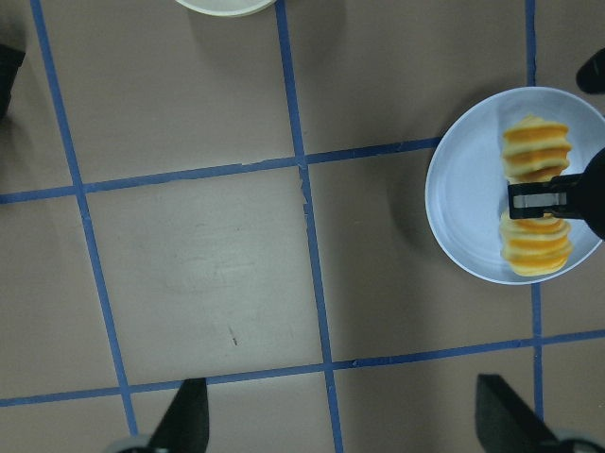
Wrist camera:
Q: Compute the depth of the spot at pixel <366, 293> in camera coordinates. Use mm. Number only.
A: 492
Q: Looking at this photo, what's the depth of the spot at pixel <157, 301>? Use mm. Number only.
A: 494
Q: How far away from the viewer does the spot at pixel <223, 225> sit? Use mm. Number only.
A: 476
Q: Estimate the distance from the camera to the spot at pixel <238, 62>. Use mm. Number only.
A: 441
Q: How much is the distance from the spot at pixel <572, 204> to the spot at pixel <249, 320>? Use mm. Number only.
A: 338
Q: Camera-to-spot at pixel <164, 154> range? Use mm. Number only.
A: 460
